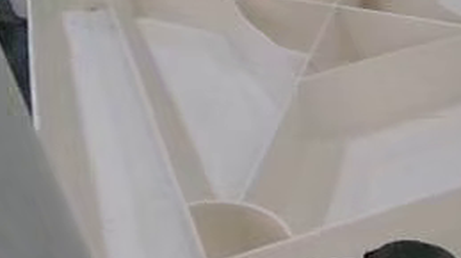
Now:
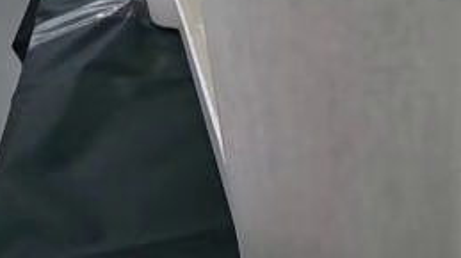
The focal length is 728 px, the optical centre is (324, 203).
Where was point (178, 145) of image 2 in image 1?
hidden
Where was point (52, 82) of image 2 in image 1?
out of view
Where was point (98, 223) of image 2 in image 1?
out of view
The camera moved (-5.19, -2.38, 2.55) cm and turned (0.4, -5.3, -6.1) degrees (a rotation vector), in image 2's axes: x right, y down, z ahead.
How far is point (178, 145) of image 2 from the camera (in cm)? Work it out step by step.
Same point in image 1: hidden, so can't triangulate
Depth by eye ≈ 40.8 cm
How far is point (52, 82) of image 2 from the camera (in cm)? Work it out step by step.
Same point in image 1: out of view, so can't triangulate
Depth by eye ≈ 49.0 cm
